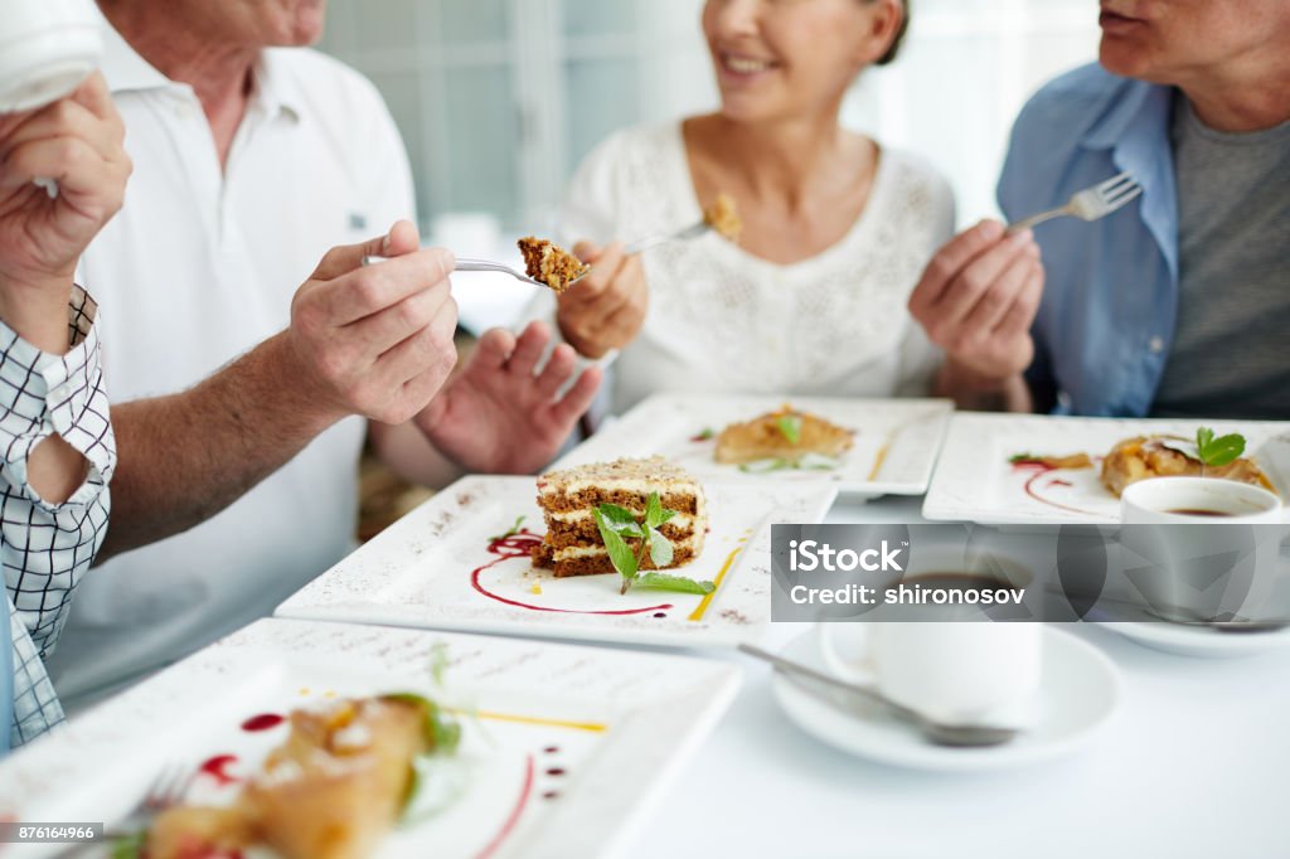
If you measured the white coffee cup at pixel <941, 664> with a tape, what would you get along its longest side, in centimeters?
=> Estimated 9.6 cm.
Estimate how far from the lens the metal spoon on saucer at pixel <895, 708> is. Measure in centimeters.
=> The metal spoon on saucer at pixel <895, 708> sits about 74.1 cm away.
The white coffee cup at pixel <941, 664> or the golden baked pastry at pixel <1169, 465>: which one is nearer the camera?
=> The white coffee cup is nearer.
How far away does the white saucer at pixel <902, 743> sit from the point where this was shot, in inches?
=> Roughly 28.7 in.
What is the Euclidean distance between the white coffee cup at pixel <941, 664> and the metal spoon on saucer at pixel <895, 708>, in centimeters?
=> It's about 2.9 cm.
